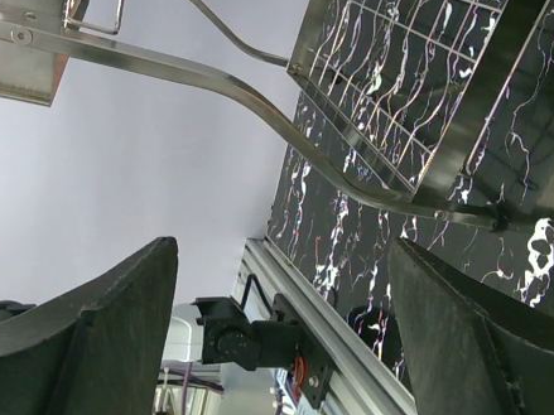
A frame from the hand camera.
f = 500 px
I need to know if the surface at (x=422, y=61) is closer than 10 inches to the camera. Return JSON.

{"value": false}

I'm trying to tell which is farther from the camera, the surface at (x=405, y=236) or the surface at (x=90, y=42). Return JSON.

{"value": "surface at (x=405, y=236)"}

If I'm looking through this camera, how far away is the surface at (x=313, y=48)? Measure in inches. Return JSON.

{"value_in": 26.1}

